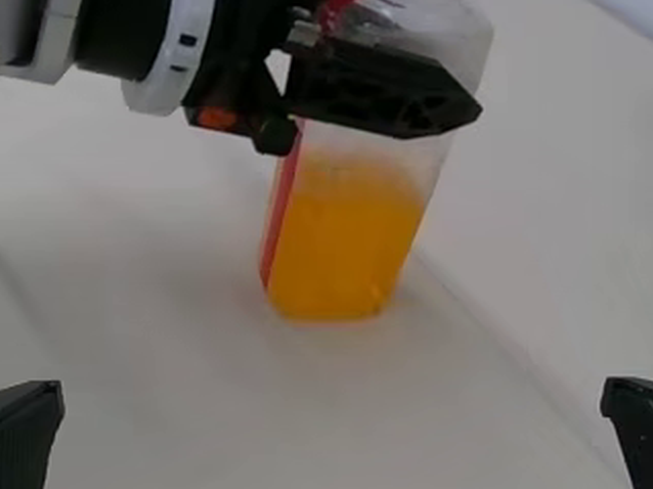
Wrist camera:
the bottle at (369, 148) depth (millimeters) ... 283
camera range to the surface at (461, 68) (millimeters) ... 273
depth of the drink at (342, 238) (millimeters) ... 309
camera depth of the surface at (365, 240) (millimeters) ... 312
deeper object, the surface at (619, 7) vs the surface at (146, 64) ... surface at (619, 7)
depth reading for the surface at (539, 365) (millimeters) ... 338
